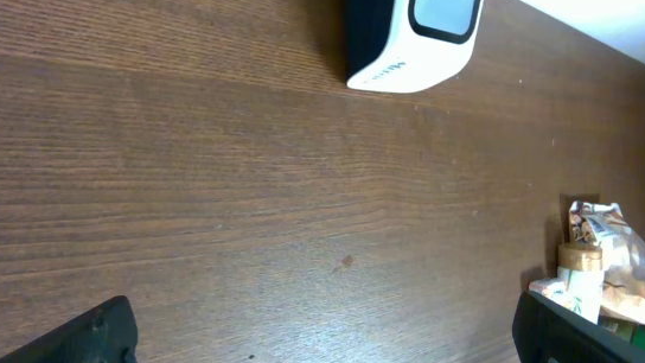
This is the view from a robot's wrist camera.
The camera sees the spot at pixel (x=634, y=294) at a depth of 486 mm.
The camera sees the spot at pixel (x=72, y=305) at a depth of 191 mm.
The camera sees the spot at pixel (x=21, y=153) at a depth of 181 mm.
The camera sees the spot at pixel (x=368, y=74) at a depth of 275 mm.
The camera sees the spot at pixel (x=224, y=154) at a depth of 239 mm.
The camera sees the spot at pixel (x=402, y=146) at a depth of 334 mm.
